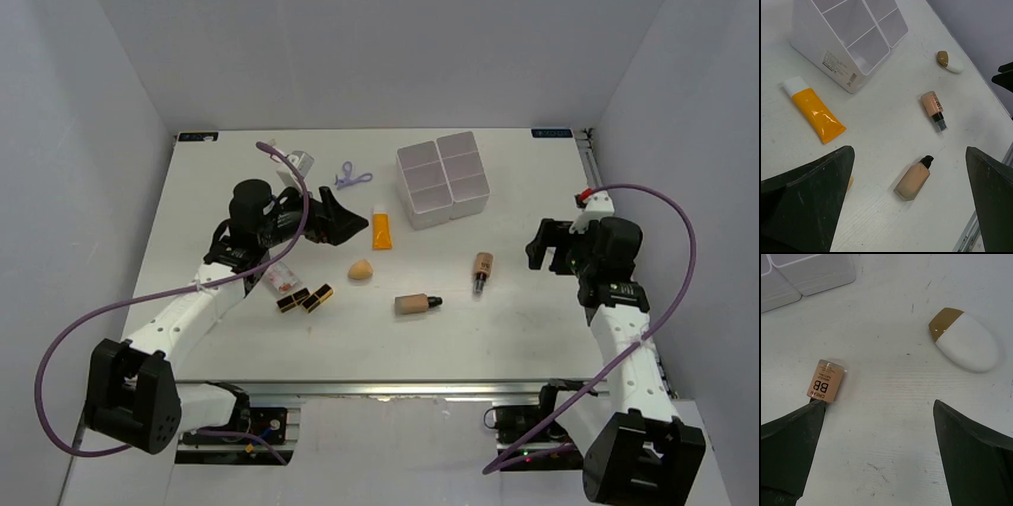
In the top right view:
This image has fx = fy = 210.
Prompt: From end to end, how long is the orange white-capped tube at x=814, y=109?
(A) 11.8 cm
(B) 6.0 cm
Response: A

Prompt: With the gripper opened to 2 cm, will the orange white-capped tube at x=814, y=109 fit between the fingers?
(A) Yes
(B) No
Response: B

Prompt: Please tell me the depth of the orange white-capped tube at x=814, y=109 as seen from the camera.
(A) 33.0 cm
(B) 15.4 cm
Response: A

